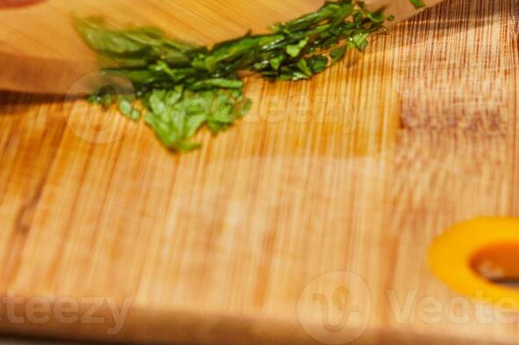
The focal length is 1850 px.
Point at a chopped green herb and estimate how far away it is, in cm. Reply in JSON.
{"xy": [217, 70], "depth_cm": 42.6}
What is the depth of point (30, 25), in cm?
40.9
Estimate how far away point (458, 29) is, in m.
0.442
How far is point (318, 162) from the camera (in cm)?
40.0
